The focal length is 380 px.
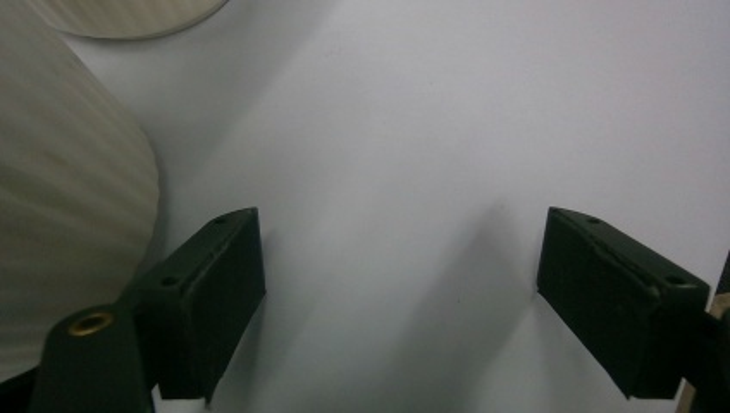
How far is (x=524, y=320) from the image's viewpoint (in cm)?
10.5

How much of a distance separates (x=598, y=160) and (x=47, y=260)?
0.15m

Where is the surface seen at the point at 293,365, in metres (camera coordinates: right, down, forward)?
(-0.019, 0.042, 0.098)

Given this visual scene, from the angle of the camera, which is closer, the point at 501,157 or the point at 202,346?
the point at 202,346

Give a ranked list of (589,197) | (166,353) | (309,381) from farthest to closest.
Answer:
1. (589,197)
2. (309,381)
3. (166,353)

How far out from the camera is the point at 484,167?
11.9 centimetres

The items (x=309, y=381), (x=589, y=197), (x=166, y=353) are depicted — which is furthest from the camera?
(x=589, y=197)

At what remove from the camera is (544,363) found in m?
0.10

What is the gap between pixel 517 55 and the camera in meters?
0.13

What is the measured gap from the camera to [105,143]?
0.08 metres

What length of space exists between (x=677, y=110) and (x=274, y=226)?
143 mm

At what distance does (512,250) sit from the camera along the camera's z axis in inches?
4.39

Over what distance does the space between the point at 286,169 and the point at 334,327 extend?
0.160 ft

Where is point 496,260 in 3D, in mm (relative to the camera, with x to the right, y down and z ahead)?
(39, 16, 110)

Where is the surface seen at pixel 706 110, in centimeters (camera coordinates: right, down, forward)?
(12.1, -3.4, 13.1)

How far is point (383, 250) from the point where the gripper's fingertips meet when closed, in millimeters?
8

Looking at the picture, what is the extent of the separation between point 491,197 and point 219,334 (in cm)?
8.5

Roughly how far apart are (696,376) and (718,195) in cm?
9.2

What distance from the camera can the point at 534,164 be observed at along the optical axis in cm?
12.1

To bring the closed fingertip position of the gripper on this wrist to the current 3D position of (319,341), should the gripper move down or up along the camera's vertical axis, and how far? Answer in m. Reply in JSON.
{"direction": "down", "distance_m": 0.029}

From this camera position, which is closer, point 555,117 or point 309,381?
point 309,381

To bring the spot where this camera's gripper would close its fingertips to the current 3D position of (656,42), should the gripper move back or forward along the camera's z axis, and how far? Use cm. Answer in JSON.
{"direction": "forward", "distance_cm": 2.5}

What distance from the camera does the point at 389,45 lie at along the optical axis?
0.429ft

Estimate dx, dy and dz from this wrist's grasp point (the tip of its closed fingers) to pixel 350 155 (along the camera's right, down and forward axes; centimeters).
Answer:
(-1.4, -2.3, 0.4)

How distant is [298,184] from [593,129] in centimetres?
10.0

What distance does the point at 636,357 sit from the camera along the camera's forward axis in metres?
0.07

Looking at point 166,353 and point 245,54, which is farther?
point 245,54
